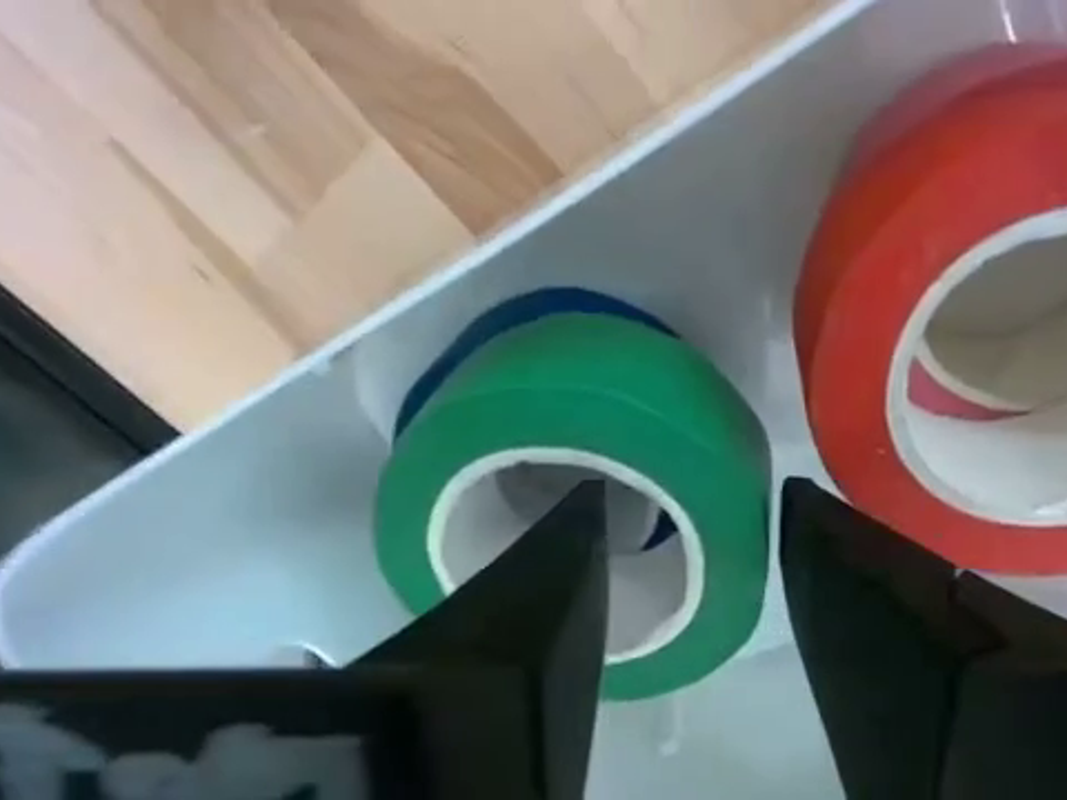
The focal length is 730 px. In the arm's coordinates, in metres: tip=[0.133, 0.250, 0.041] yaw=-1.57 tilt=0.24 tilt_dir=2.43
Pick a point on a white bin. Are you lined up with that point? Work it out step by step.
White bin: at (201, 556)
Where the gripper would land: (710, 519)
Error right in the image ≈ -0.081 m
Error up in the image ≈ -0.010 m
Image right, in the arm's axes = (cos(yaw), sin(yaw)) = (cos(-1.57), sin(-1.57)) = (0.001, -1.000)
Image up, in the arm's axes = (-sin(yaw), cos(yaw)) = (1.000, 0.001)
Move = error right * image right + error up * image up = -0.081 * (0.001, -1.000) + (-0.010) * (1.000, 0.001) = (-0.010, 0.081) m
Goal = tip + move = (0.133, 0.250) + (-0.010, 0.081) = (0.123, 0.331) m
Length of the move = sqrt((-0.010)^2 + 0.081^2) = 0.082 m
Lined up (within 0.02 m)? 0.082 >= 0.02, so no
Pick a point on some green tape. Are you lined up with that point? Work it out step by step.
Green tape: at (574, 390)
Where the gripper would land: (710, 519)
Error right in the image ≈ -0.020 m
Error up in the image ≈ 0.021 m
Image right, in the arm's axes = (cos(yaw), sin(yaw)) = (cos(-1.57), sin(-1.57)) = (0.001, -1.000)
Image up, in the arm's axes = (-sin(yaw), cos(yaw)) = (1.000, 0.001)
Move = error right * image right + error up * image up = -0.020 * (0.001, -1.000) + 0.021 * (1.000, 0.001) = (0.021, 0.020) m
Goal = tip + move = (0.133, 0.250) + (0.021, 0.020) = (0.154, 0.270) m
Length of the move = sqrt(0.021^2 + 0.020^2) = 0.029 m
Lined up (within 0.02 m)? 0.029 >= 0.02, so no
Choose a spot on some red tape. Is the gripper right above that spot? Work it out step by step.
Red tape: at (1056, 301)
Where the gripper would land: (710, 519)
Error right in the image ≈ 0.057 m
Error up in the image ≈ 0.020 m
Image right, in the arm's axes = (cos(yaw), sin(yaw)) = (cos(-1.57), sin(-1.57)) = (0.001, -1.000)
Image up, in the arm's axes = (-sin(yaw), cos(yaw)) = (1.000, 0.001)
Move = error right * image right + error up * image up = 0.057 * (0.001, -1.000) + 0.020 * (1.000, 0.001) = (0.020, -0.057) m
Goal = tip + move = (0.133, 0.250) + (0.020, -0.057) = (0.153, 0.193) m
Length of the move = sqrt(0.020^2 + (-0.057)^2) = 0.060 m
Lined up (within 0.02 m)? 0.060 >= 0.02, so no
